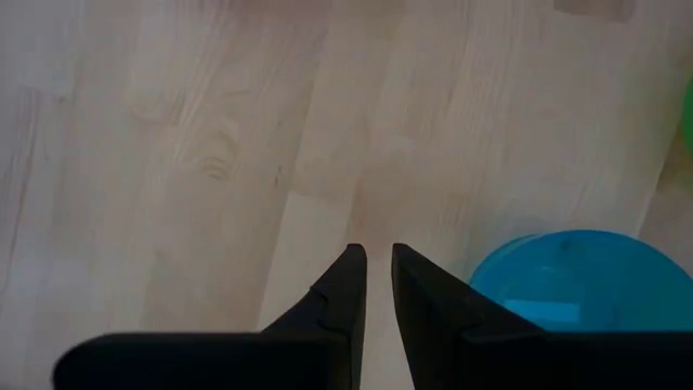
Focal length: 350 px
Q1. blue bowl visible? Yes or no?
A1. Yes.

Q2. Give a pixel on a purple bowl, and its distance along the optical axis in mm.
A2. I don't see the purple bowl anywhere in the frame.

